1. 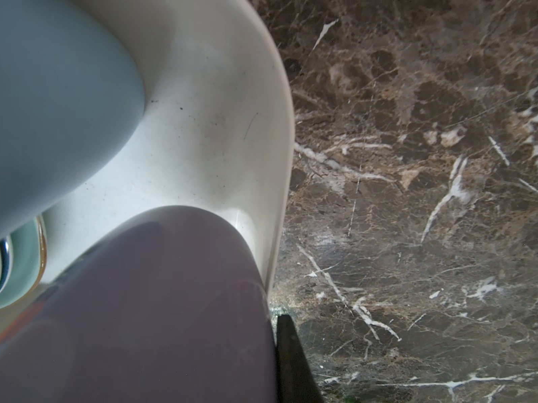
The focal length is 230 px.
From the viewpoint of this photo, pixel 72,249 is 18.5 cm away.
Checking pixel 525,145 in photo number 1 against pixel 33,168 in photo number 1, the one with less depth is pixel 33,168 in photo number 1.
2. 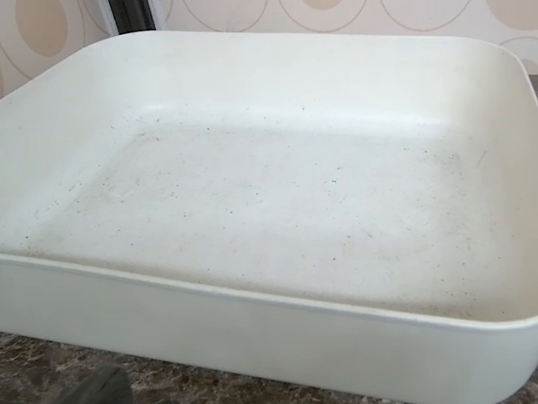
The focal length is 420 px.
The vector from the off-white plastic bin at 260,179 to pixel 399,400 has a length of 19.1 cm.
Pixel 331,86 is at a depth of 36.8 cm.
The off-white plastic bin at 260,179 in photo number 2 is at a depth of 34.2 cm.
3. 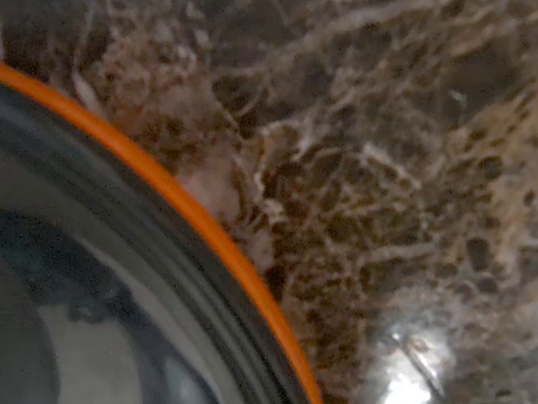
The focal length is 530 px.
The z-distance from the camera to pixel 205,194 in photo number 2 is 33.8 cm.
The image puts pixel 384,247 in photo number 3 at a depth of 9.0 cm.
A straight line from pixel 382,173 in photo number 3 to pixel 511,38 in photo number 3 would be 2.7 cm long.
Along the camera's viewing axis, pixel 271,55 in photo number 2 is 37.0 cm out.
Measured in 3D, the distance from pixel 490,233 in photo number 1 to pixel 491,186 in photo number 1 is 4.4 cm.
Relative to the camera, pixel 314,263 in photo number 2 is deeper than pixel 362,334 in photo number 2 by 11.0 cm.
